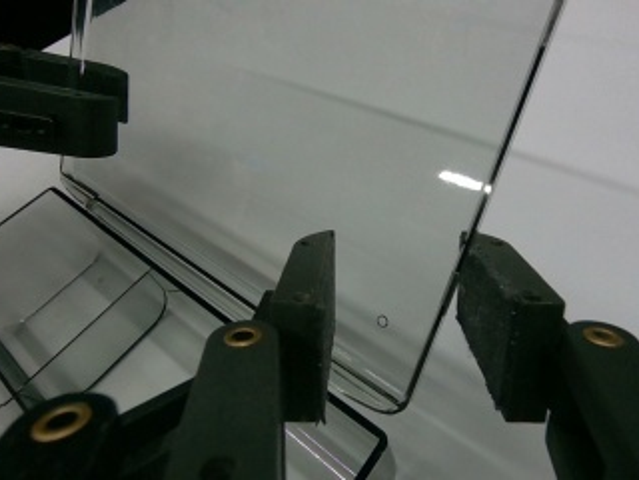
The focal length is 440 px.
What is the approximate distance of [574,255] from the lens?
167 millimetres

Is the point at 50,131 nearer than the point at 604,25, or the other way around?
the point at 50,131

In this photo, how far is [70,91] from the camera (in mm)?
169

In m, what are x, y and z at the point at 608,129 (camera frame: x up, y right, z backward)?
(0.056, 0.144, -0.203)

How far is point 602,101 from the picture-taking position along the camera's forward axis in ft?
0.71

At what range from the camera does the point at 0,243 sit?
194 mm

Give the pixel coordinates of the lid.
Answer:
(388, 173)

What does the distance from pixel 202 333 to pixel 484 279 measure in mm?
135

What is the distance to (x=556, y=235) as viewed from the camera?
175mm

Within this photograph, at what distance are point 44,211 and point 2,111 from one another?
0.177ft

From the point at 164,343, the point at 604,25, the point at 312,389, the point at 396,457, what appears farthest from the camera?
the point at 604,25

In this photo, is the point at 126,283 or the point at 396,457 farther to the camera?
the point at 126,283

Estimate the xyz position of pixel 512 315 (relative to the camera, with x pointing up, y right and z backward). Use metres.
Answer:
(-0.013, 0.033, -0.071)

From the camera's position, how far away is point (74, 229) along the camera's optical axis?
0.21 m

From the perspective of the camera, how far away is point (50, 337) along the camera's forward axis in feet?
0.68

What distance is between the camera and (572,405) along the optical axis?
0.213 ft

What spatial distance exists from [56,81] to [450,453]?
8.39 inches

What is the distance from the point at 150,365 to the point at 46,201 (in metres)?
0.09
